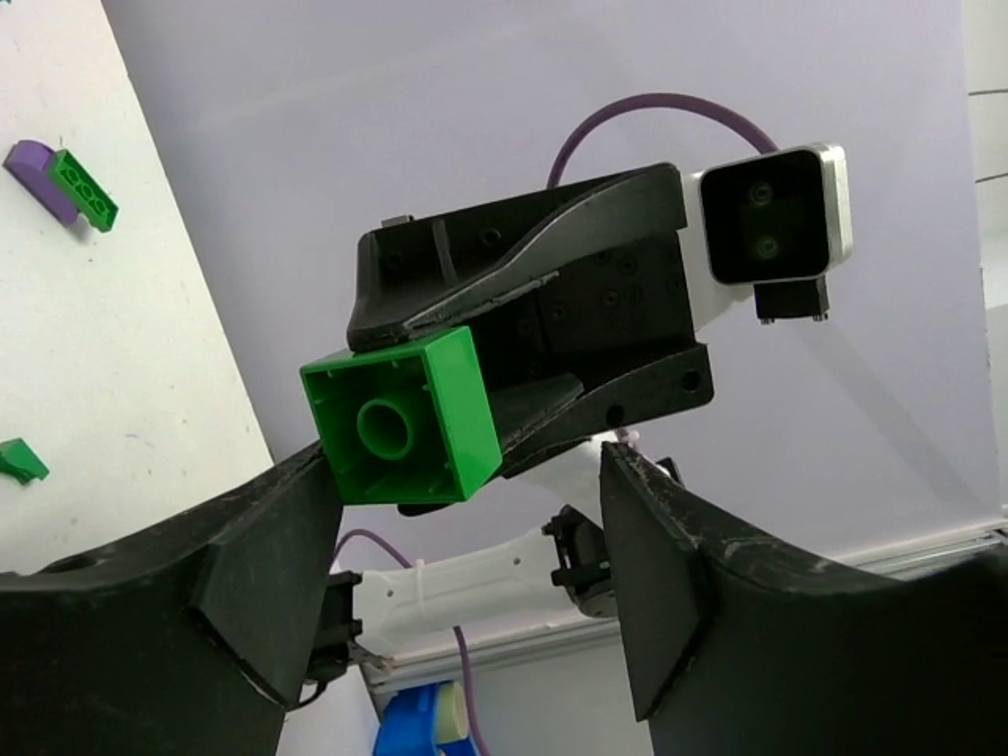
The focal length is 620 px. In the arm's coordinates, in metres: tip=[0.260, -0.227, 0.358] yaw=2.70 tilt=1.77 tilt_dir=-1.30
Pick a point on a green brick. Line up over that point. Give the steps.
Green brick: at (403, 421)
Spot straight below the gripper: (470, 453)
Gap right in the image ≈ -0.015 m
Gap up in the image ≈ -0.015 m (measured parallel to the ground, though from here the point appears above the landing spot)
Image right, in the arm's axes = (cos(yaw), sin(yaw)) = (cos(2.70), sin(2.70)) = (-0.904, 0.427)
Image up, in the arm's axes = (-sin(yaw), cos(yaw)) = (-0.427, -0.904)
Move = gap right · image right + gap up · image up = -0.015 · (-0.904, 0.427) + (-0.015) · (-0.427, -0.904) = (0.020, 0.007) m
Goal = tip + move = (0.260, -0.227) + (0.020, 0.007) = (0.280, -0.220) m
Distance to move = √(0.020² + 0.007²) = 0.021 m
Lined up already (within 0.02 m)? 0.021 ≥ 0.02, so no
